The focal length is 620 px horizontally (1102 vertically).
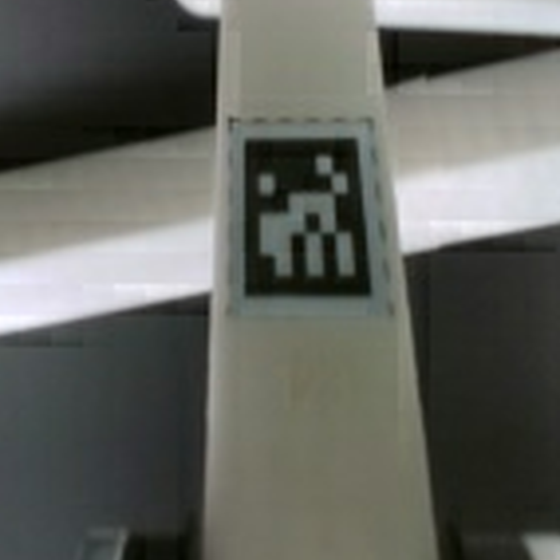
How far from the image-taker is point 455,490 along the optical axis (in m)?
0.336

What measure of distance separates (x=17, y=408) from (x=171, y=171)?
0.125 metres

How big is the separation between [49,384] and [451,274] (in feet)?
0.612

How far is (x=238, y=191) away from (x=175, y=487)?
0.831 feet

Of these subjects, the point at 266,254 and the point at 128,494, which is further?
the point at 128,494

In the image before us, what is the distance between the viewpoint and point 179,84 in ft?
0.749

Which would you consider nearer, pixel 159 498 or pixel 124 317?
pixel 124 317

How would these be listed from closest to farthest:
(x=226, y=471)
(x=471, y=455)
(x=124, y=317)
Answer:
(x=226, y=471) → (x=124, y=317) → (x=471, y=455)

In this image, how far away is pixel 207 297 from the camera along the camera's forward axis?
10.78 inches

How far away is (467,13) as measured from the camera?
0.610 feet

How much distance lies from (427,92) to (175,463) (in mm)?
169

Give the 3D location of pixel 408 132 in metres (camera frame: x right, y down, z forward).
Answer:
(0.046, -0.030, 0.221)

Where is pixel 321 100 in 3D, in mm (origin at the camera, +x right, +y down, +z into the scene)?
(6, -16, 96)

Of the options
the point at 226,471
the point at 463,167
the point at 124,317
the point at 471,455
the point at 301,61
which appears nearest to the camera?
the point at 226,471

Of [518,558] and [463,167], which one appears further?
[463,167]

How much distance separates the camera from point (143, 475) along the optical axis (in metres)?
0.324

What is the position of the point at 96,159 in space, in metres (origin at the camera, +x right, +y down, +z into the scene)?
(-0.070, -0.026, 0.237)

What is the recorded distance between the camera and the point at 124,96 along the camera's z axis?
23.0cm

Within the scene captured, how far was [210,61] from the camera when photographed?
0.224m

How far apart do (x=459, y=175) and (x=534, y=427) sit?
0.454 ft

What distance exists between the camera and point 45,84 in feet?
0.744

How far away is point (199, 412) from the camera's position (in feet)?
1.000

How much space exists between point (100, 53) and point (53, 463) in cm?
14.6
